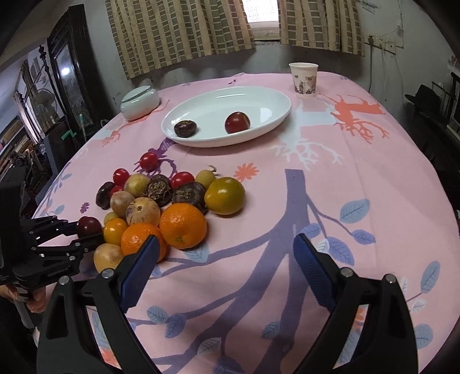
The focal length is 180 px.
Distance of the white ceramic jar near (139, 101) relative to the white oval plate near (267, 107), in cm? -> About 38.4 cm apart.
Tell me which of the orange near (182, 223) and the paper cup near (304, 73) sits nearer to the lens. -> The orange is in front.
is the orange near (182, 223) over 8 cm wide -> no
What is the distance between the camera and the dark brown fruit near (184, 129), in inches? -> About 11.5 in.
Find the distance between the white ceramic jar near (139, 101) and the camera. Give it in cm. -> 45.0 cm or so.
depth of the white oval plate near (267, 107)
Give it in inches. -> Around 13.3 in.
